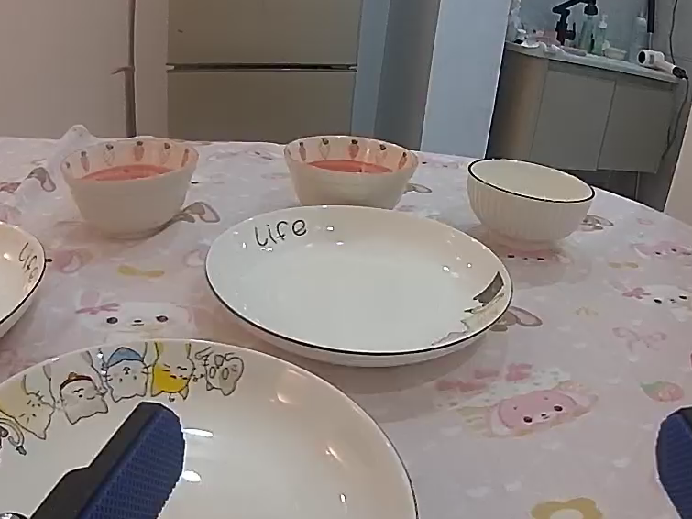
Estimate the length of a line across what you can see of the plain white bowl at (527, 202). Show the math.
Actual size ≈ 10.4 cm
Edge pixels: (467, 185), (583, 218)
Size in pixels = √((583 − 467)² + (218 − 185)²) = 121 px
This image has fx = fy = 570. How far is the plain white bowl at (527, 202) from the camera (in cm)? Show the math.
Depth = focal length × actual size ÷ size in pixels = 570 × 10.4 ÷ 121 = 49.0 cm
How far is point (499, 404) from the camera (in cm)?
30.5
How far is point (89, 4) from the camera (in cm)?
152.3
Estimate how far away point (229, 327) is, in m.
0.34
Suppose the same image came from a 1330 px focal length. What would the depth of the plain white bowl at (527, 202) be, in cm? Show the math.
Depth = focal length × actual size ÷ size in pixels = 1330 × 10.4 ÷ 121 = 114.3 cm
